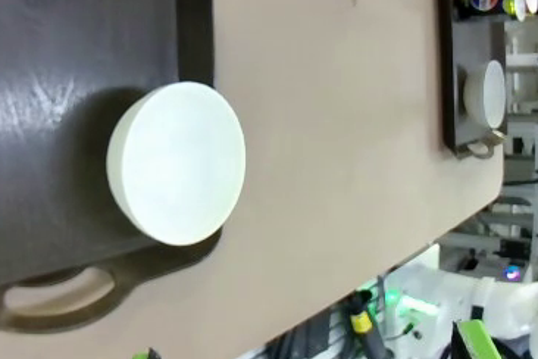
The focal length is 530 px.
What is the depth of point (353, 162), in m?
0.629
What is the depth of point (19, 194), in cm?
32.0
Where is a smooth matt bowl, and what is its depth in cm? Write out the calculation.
Location: (175, 162)
Edge pixels: (176, 84), (176, 244)
Apparent size = 244 - 84 = 160 px
True size ≈ 10.9 cm
Depth = focal length × true size / apparent size = 530 × 10.9 / 160 = 36.1 cm
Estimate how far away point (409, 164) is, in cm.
74.0
